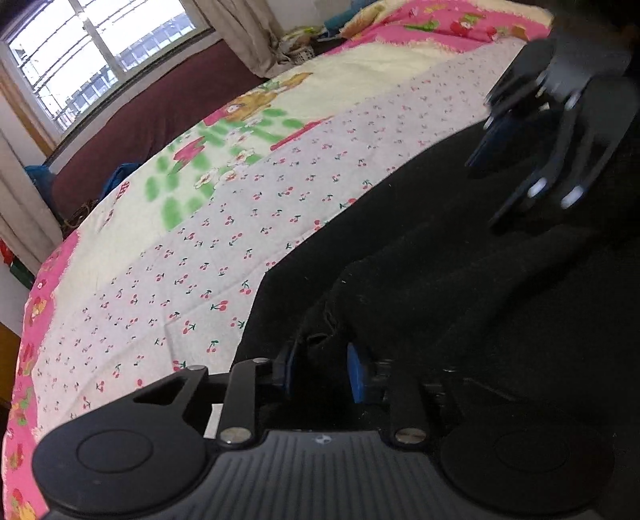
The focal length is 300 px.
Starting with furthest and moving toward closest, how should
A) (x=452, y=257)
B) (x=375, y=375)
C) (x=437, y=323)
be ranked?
(x=452, y=257) > (x=437, y=323) > (x=375, y=375)

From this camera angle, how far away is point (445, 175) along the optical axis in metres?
0.212

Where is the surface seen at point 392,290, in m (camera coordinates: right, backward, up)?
(0.040, -0.168, -0.008)

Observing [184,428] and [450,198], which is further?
[450,198]

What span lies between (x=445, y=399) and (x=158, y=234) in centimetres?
45.0

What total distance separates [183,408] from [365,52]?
890 mm

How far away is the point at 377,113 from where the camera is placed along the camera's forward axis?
0.401 metres

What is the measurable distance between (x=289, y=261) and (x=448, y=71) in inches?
20.03

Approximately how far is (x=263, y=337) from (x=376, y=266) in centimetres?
8.3

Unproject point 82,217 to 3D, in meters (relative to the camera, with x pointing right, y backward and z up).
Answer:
(-1.436, -1.338, 0.356)

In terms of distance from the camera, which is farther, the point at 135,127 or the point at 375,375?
the point at 135,127

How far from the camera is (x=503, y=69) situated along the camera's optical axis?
0.387m

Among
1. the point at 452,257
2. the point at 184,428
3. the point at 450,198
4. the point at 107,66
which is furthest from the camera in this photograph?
the point at 107,66

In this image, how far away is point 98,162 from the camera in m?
1.385

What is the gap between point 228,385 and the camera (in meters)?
0.086

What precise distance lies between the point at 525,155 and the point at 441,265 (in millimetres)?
119

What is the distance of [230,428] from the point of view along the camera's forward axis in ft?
0.205

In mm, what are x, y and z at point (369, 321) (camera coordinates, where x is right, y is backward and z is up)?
(26, -160, -24)

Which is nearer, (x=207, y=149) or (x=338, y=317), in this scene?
(x=338, y=317)

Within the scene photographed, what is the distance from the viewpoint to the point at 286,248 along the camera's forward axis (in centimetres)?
27.8

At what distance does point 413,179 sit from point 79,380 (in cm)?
40.5

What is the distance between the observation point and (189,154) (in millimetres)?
632

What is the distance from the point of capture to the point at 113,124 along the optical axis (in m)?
1.346
